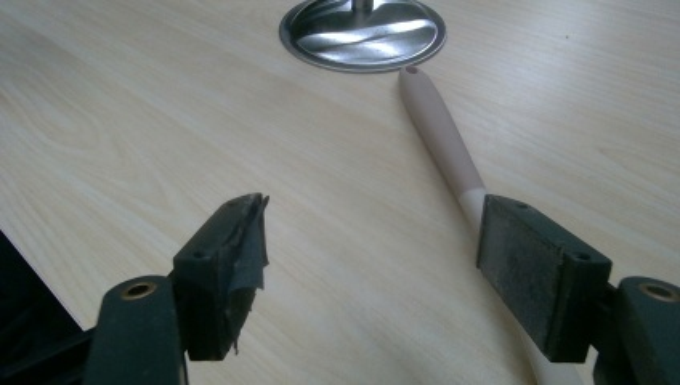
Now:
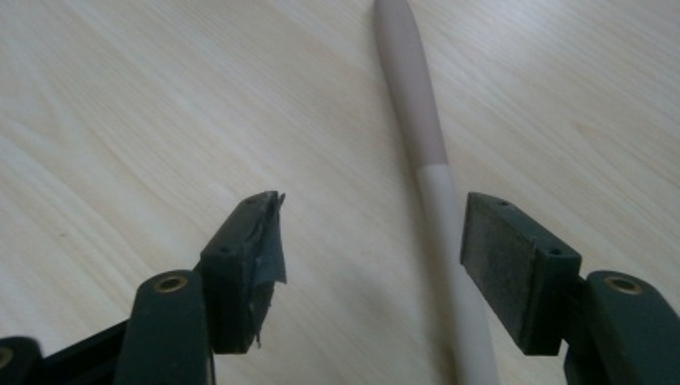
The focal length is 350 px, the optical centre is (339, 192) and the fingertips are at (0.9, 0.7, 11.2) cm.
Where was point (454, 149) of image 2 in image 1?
[487, 179]
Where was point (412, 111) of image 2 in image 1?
[445, 152]
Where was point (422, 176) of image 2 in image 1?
[464, 201]
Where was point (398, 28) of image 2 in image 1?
[422, 94]
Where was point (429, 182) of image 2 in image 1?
[471, 204]
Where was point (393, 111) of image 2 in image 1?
[429, 157]
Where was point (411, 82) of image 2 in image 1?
[440, 131]
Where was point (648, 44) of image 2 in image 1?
[656, 77]
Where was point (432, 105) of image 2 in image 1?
[461, 146]
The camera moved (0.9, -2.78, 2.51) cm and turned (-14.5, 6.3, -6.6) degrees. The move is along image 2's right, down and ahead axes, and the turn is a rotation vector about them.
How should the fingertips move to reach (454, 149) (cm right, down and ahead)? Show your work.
In image 1: (487, 179)
Lens distortion: small
Corrected for the turn = (487, 179) rotated by (14.5, -6.3, 6.6) degrees = (453, 105)
Shift in y = 105 − 149 = -44 px
Pixels from centre = 105 − 192 = -87 px
Depth = (focal length × move down − pixels from centre × move ahead) ÷ shift = (350 × (-2.78) − (-87) × 2.51) ÷ (-44) = (-973 − (-218.37)) ÷ (-44) = -754.63 ÷ (-44) = 17.2 cm
Right of the camera = (x − centre x) × depth ÷ focal length = (454 − 339) × 17.2 ÷ 350 = 5.7 cm
Down from the camera = (y − centre y) × depth ÷ focal length = (149 − 192) × 17.2 ÷ 350 = -2.1 cm
Offset = (right, down, depth) − fingertips = (5.7, -2.1, 17.2) − (0.9, 0.7, 11.2) = (4.8, -2.8, 6.0) cm
If I closed now, would that point be between the fingertips? no
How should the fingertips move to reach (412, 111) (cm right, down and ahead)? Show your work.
In image 1: (445, 152)
Lens distortion: small
Corrected for the turn = (445, 152) rotated by (14.5, -6.3, 6.6) degrees = (418, 71)
Shift in y = 71 − 111 = -40 px
Pixels from centre = 71 − 192 = -121 px
Depth = (focal length × move down − pixels from centre × move ahead) ÷ shift = (350 × (-2.78) − (-121) × 2.51) ÷ (-40) = (-973 − (-303.71)) ÷ (-40) = -669.29 ÷ (-40) = 16.7 cm
Right of the camera = (x − centre x) × depth ÷ focal length = (412 − 339) × 16.7 ÷ 350 = 3.5 cm
Down from the camera = (y − centre y) × depth ÷ focal length = (111 − 192) × 16.7 ÷ 350 = -3.9 cm
Offset = (right, down, depth) − fingertips = (3.5, -3.9, 16.7) − (0.9, 0.7, 11.2) = (2.6, -4.6, 5.5) cm
If I closed now, would that point be between the fingertips? no
